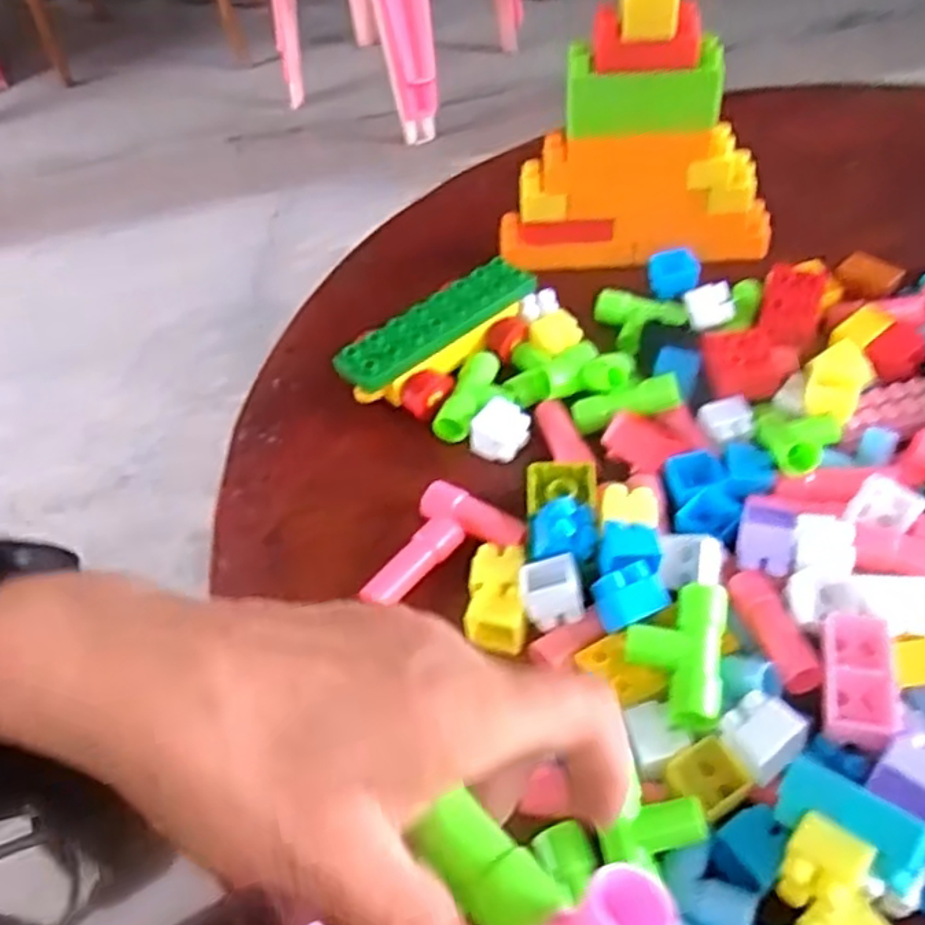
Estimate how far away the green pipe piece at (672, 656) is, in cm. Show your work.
Edge pixels: (693, 582), (693, 732)
Real size ≈ 6.0 cm
Size in pixels = 732 − 582 = 150 px
Focal length ≈ 860 px
Distance = focal length × real size / size in pixels = 860 × 6.0 / 150 = 34.4 cm
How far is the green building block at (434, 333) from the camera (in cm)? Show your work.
Edge pixels: (346, 382), (527, 272)
Real size ≈ 12.2 cm
Size in pixels = √((527 − 346)² + (382 − 272)²) = 212 px
Distance = focal length × real size / size in pixels = 860 × 12.2 / 212 = 49.5 cm
